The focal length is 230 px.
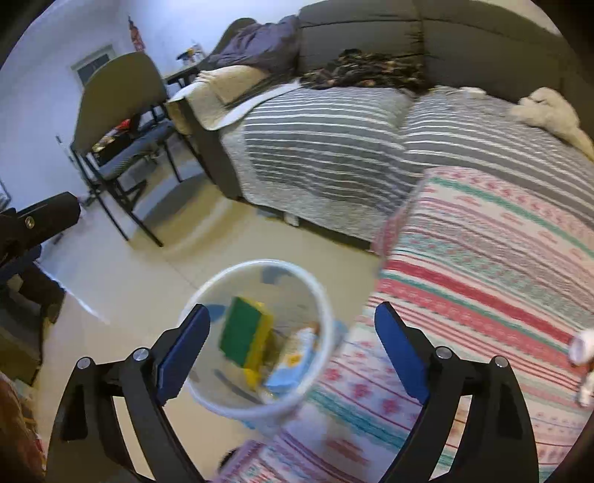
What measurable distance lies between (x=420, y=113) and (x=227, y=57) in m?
0.76

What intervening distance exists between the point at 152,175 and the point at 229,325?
6.395ft

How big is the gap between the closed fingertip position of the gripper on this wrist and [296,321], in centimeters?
22.7

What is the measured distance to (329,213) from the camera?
575 mm

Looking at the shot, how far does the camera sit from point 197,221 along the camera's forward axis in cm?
95.5

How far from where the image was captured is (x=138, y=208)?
1292 mm

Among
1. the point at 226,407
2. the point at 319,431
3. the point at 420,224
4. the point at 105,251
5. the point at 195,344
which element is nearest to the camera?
the point at 195,344

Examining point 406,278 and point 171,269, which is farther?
point 171,269

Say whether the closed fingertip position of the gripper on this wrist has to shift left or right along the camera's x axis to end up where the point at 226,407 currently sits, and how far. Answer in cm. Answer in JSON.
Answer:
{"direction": "left", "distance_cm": 6.4}

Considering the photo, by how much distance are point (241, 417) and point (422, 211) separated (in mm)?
302

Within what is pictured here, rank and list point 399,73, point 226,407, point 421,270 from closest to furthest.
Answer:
point 226,407 < point 421,270 < point 399,73

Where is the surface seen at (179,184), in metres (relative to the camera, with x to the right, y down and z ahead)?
(-0.718, -0.390, 1.302)

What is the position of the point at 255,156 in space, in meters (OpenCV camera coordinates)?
(-0.105, -0.250, 0.606)

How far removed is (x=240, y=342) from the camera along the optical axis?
0.28m

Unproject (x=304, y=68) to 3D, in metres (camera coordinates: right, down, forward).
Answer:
(0.050, -0.728, 0.736)

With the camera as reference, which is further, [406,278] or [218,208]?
[218,208]

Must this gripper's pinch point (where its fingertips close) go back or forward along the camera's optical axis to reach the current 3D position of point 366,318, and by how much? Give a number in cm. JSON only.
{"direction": "forward", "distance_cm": 6.4}

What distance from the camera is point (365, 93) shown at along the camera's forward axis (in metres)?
0.44

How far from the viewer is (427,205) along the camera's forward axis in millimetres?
257

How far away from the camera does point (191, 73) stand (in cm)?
82.4

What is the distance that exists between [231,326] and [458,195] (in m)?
0.36

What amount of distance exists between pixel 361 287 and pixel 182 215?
2.924 feet

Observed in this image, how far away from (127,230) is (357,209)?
1.31 m

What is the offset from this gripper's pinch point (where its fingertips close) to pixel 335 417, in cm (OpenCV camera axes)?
(3.3, 9.6, 1.0)

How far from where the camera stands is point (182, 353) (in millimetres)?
75

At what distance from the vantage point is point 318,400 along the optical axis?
0.506 ft

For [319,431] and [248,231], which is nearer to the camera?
[319,431]
